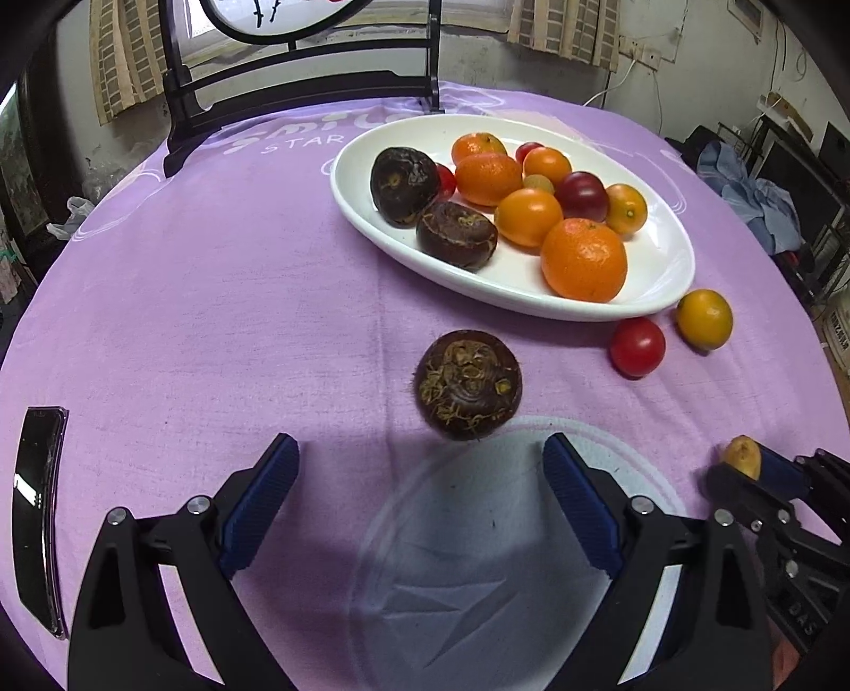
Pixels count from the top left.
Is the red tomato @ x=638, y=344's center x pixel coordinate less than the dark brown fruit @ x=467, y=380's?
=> no
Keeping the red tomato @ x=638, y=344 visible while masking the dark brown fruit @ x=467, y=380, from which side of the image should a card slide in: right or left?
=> left
